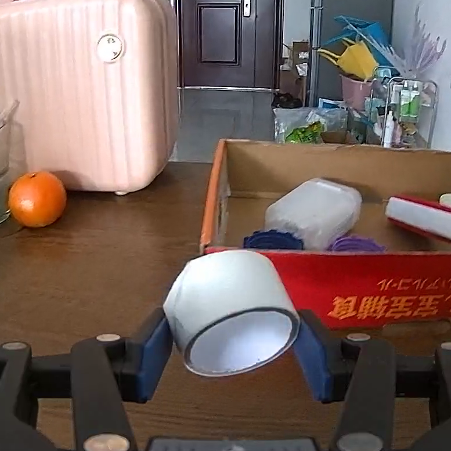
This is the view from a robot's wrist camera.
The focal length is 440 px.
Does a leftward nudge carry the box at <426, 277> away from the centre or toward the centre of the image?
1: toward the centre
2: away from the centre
1

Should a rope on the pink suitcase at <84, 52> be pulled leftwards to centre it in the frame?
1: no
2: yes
1

